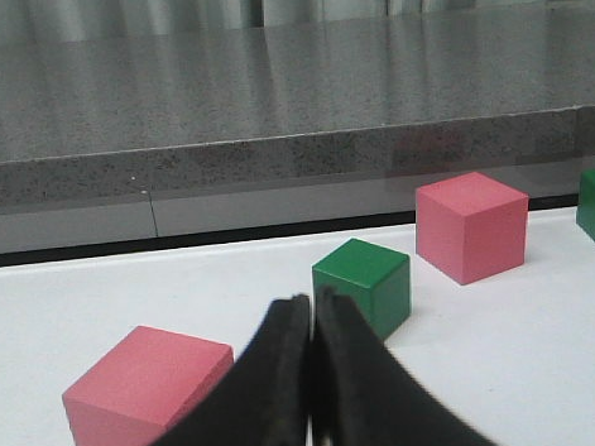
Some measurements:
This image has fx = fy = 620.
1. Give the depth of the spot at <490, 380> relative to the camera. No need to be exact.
The spot at <490, 380> sits about 38 cm away.
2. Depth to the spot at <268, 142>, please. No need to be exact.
Depth: 52 cm.
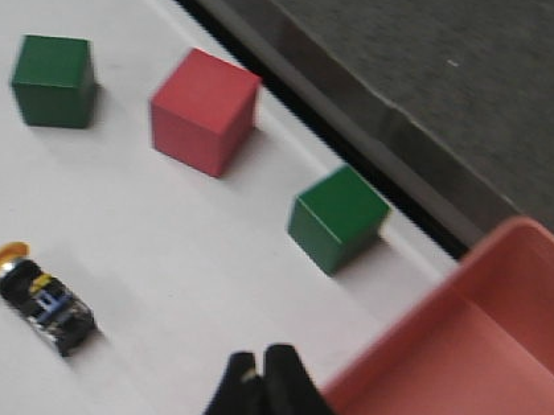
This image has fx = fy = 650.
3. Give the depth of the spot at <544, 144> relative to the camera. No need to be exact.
The spot at <544, 144> sits about 43 cm away.
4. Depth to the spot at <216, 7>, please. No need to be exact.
Depth: 55 cm.
